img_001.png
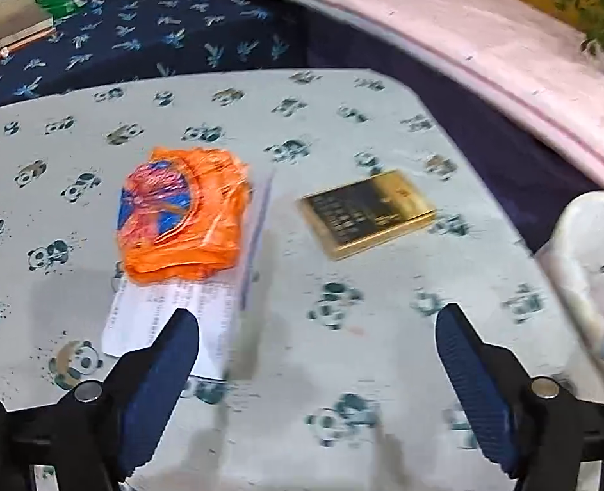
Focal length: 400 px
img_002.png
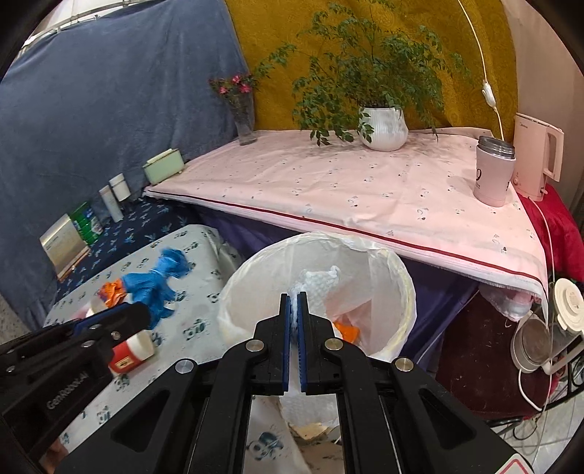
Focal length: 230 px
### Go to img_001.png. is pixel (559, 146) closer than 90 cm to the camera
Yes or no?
yes

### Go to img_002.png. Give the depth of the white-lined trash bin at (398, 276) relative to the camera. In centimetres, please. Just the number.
26.9

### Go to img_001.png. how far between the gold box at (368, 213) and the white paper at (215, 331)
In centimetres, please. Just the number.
13.6

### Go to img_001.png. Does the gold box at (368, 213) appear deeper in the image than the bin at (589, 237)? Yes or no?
no

